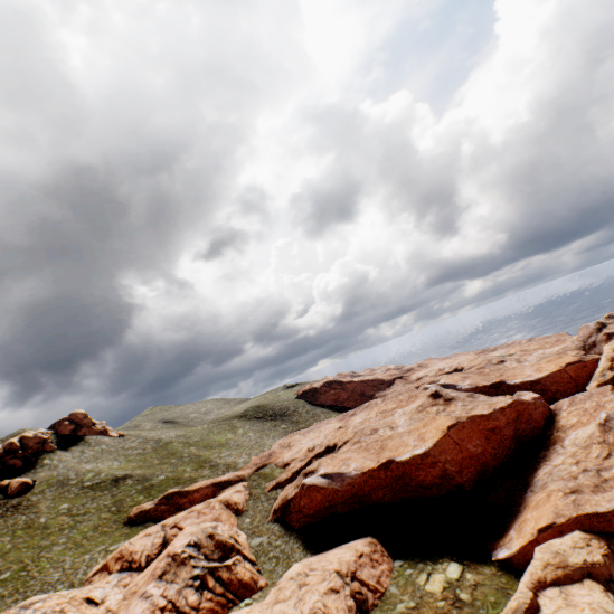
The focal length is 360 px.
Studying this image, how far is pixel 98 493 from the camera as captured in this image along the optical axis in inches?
2288

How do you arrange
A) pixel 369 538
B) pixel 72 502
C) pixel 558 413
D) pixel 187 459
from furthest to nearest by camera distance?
pixel 187 459
pixel 72 502
pixel 558 413
pixel 369 538

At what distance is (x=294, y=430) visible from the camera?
76802 millimetres

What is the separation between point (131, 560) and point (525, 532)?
136 feet

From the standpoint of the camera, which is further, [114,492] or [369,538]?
[114,492]

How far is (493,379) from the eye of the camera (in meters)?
70.7

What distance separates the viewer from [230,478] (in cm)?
5695

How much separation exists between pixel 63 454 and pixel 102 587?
1724 inches

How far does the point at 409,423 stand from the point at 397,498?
12644 mm

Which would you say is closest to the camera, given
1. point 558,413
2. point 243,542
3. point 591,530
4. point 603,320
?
point 591,530

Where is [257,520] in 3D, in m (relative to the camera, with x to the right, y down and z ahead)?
(-6.65, 28.99, 47.01)

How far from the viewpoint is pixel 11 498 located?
189 feet

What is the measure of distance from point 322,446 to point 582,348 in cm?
6025

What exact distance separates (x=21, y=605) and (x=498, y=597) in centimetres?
4088

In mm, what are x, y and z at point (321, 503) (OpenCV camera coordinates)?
(1800, 25033, 44191)

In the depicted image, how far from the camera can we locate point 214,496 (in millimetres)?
53690

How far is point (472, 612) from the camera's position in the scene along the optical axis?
95.7 ft

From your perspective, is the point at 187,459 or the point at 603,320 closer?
the point at 187,459

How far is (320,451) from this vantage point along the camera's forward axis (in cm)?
5649

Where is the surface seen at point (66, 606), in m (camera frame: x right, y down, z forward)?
(-21.40, 26.81, 30.57)

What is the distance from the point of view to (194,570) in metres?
32.9

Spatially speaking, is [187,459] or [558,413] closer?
[558,413]

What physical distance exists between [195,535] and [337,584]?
16.0 metres
